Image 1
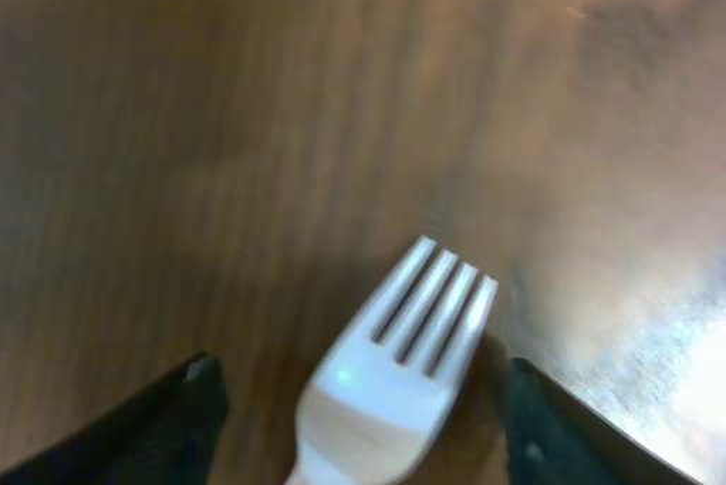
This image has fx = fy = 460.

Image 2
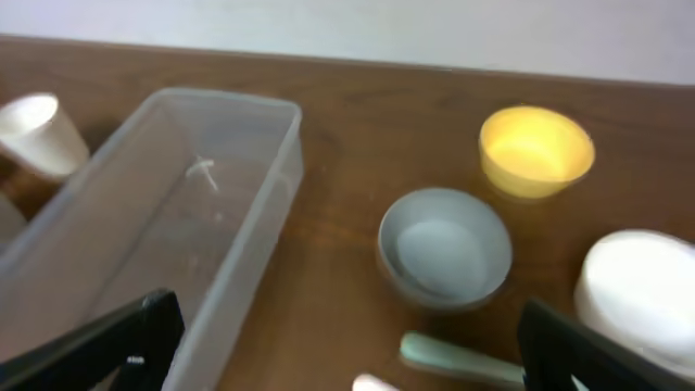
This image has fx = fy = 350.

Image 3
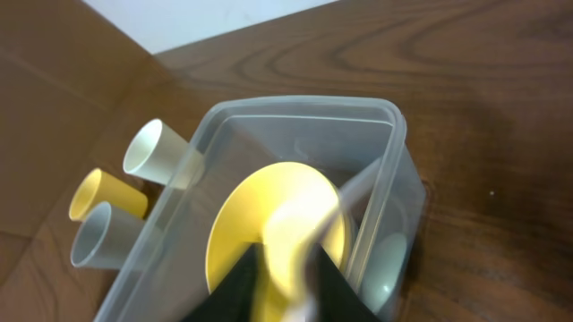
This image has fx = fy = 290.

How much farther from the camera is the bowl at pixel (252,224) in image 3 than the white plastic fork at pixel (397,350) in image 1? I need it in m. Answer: 0.148 m
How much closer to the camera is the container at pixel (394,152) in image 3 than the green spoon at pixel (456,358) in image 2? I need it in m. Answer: 0.166 m
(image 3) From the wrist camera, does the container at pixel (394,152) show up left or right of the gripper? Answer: right
